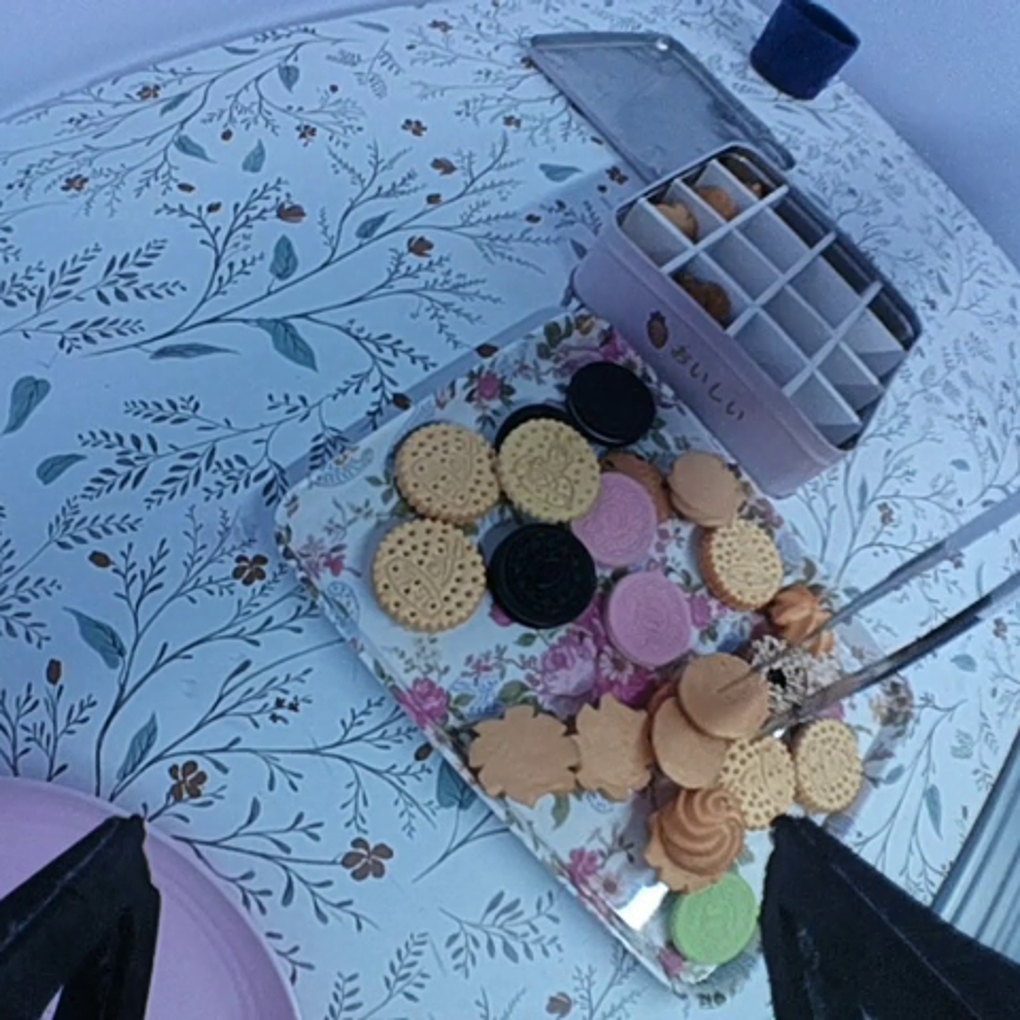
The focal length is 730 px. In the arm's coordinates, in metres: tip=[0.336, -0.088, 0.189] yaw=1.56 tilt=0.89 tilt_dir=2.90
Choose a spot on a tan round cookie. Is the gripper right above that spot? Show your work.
Tan round cookie: pixel (723, 695)
Going straight down, the gripper lands at: (331, 821)
Offset right in the image ~ 0.164 m
Offset up in the image ~ 0.050 m
Image right, in the arm's axes = (cos(yaw), sin(yaw)) = (cos(1.56), sin(1.56)) = (0.011, 1.000)
Image up, in the arm's axes = (-sin(yaw), cos(yaw)) = (-1.000, 0.011)
Move = offset right * image right + offset up * image up = 0.164 * (0.011, 1.000) + 0.050 * (-1.000, 0.011) = (-0.048, 0.165) m
Goal = tip + move = (0.336, -0.088) + (-0.048, 0.165) = (0.288, 0.077) m
Length of the move = sqrt((-0.048)**2 + 0.165**2) = 0.172 m
Lined up (within 0.02 m)? 0.172 >= 0.02, so no
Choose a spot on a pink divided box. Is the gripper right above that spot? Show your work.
Pink divided box: pixel (751, 404)
Going straight down, the gripper lands at: (331, 821)
Offset right in the image ~ 0.192 m
Offset up in the image ~ 0.191 m
Image right, in the arm's axes = (cos(yaw), sin(yaw)) = (cos(1.56), sin(1.56)) = (0.011, 1.000)
Image up, in the arm's axes = (-sin(yaw), cos(yaw)) = (-1.000, 0.011)
Move = offset right * image right + offset up * image up = 0.192 * (0.011, 1.000) + 0.191 * (-1.000, 0.011) = (-0.189, 0.194) m
Goal = tip + move = (0.336, -0.088) + (-0.189, 0.194) = (0.147, 0.106) m
Length of the move = sqrt((-0.189)**2 + 0.194**2) = 0.271 m
Lined up (within 0.02 m)? 0.271 >= 0.02, so no
